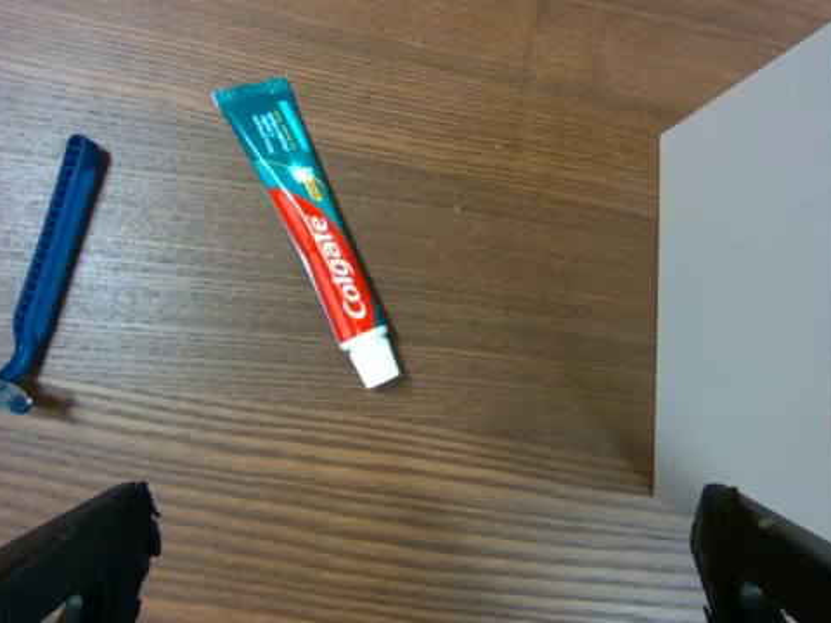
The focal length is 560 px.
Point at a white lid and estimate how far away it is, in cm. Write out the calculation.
Pixel: (369, 353)
Endpoints: (364, 339), (385, 381)
Size in the image = √((385 − 364)² + (381 − 339)²) = 47 px
Physical size ≈ 2.0 cm
Depth = focal length × physical size / size in the image = 560 × 2.0 / 47 = 23.8 cm
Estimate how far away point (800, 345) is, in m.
0.187
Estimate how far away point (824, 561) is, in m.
0.066
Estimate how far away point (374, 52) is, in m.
0.267
